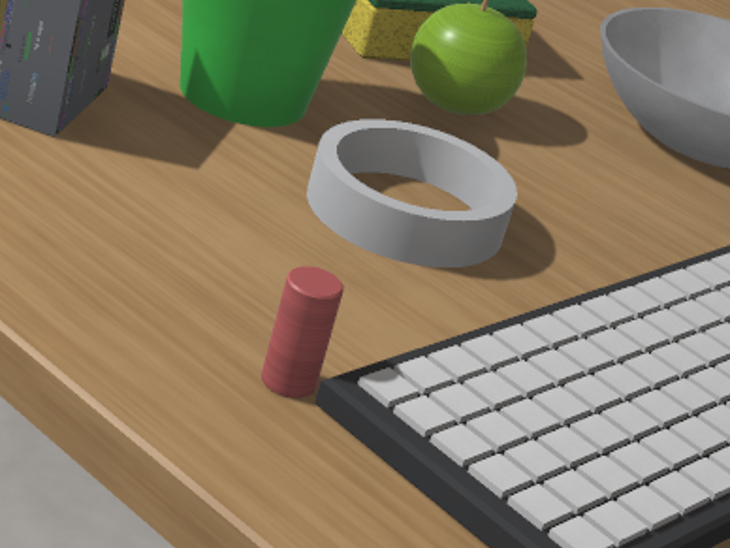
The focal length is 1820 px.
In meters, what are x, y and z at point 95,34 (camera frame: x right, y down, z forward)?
(-0.123, -0.108, 0.818)

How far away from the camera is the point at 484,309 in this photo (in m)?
0.775

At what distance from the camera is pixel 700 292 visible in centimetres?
80.3

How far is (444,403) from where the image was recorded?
673 mm

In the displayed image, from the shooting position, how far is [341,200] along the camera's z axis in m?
0.794

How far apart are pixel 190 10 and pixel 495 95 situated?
166 mm

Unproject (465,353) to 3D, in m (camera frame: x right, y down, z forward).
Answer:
(0.039, 0.030, 0.707)

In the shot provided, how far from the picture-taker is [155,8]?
3.177ft

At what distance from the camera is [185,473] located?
24.65 inches

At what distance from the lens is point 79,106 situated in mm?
834

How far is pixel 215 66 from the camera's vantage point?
857 mm

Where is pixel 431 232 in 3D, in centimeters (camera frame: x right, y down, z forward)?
(2.9, -1.8, 78.7)

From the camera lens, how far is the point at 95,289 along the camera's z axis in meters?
0.713
